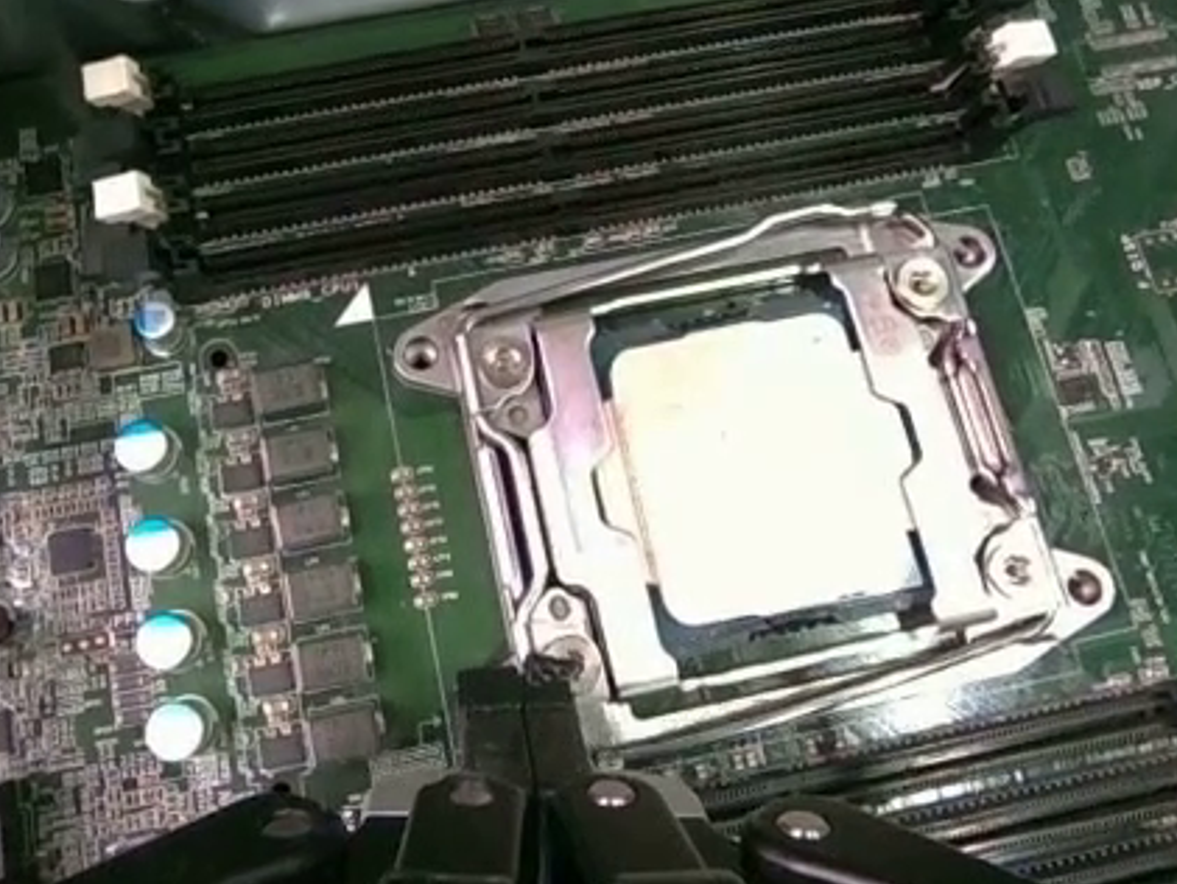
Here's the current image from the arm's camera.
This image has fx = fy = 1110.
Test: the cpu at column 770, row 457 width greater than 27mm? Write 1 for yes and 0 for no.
1

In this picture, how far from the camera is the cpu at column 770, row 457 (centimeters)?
16.8cm

